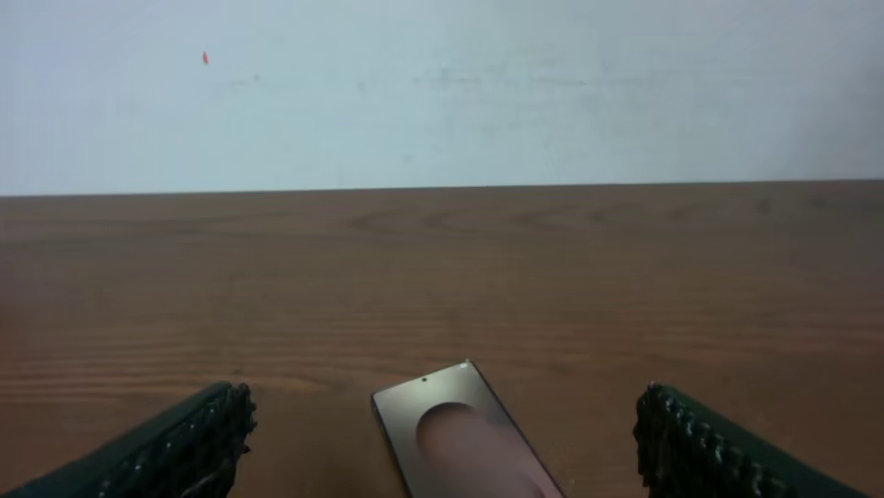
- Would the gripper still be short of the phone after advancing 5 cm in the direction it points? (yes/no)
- Yes
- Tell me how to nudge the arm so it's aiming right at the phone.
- Right 1.1 cm and down 15.0 cm
